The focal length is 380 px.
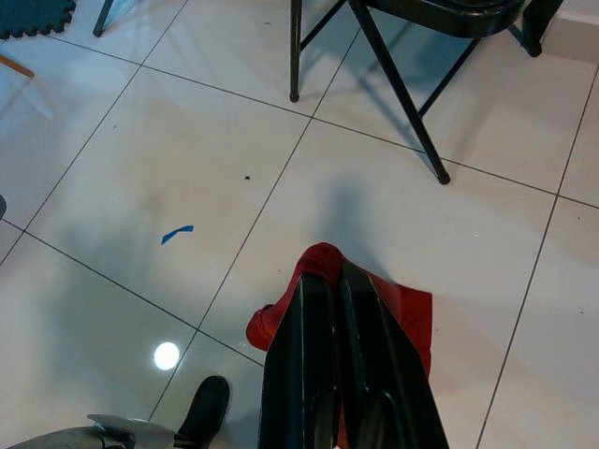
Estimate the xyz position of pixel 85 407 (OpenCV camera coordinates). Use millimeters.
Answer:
(-447, 389, 789)

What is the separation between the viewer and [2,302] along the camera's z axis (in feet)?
2.986

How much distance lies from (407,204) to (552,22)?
49.1 cm

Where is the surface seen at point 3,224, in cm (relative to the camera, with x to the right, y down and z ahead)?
(-77.2, 0.7, 98.1)

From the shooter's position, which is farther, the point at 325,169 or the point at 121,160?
the point at 121,160

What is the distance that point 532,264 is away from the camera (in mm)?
708

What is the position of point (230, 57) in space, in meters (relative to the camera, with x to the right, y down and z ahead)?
(-0.186, -0.454, 1.033)

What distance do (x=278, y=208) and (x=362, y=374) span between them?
792 mm

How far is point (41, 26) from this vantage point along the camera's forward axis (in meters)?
1.152

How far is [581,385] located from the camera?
2.071 ft

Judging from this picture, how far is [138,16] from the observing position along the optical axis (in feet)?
3.725

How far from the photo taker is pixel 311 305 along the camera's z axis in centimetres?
8.1

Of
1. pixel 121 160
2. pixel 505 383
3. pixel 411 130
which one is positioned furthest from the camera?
pixel 121 160

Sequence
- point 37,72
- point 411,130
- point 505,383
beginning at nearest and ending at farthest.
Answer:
point 505,383
point 411,130
point 37,72

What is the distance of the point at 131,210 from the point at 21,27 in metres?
0.767

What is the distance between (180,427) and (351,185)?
604 mm

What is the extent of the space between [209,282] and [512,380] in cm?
61.3

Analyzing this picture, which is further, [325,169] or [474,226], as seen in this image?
[325,169]

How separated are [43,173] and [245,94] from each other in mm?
588

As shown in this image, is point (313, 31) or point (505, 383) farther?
point (313, 31)

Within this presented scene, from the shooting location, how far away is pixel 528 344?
0.666 meters

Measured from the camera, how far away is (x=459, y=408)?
653 mm

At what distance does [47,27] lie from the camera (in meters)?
1.152
